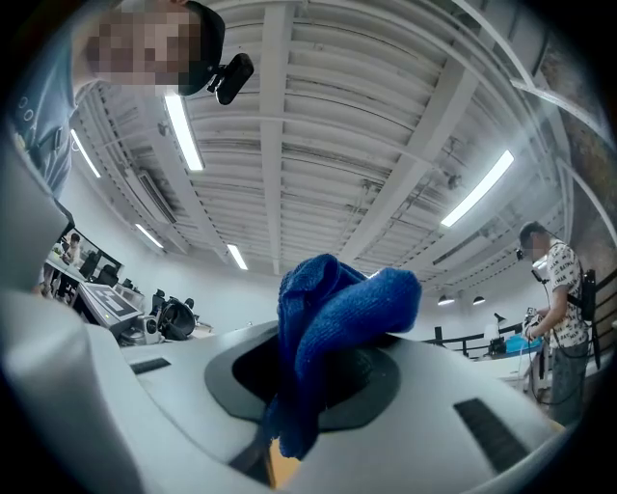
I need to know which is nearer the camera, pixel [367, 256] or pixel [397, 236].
Should be pixel [397, 236].
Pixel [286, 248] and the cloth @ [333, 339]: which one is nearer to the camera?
The cloth @ [333, 339] is the nearer one.
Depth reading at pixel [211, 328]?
I'd say 256cm.
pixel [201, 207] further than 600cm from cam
No.
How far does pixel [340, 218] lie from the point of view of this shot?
I'd estimate 233cm.
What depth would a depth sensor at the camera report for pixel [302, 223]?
It's about 254cm away.
